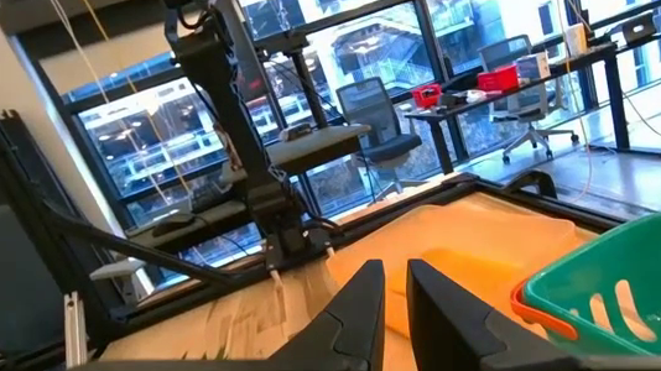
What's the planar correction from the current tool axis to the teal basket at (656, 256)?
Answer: It's 226 mm right and 94 mm down.
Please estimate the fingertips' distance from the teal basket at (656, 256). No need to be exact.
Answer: My estimate: 309 mm.
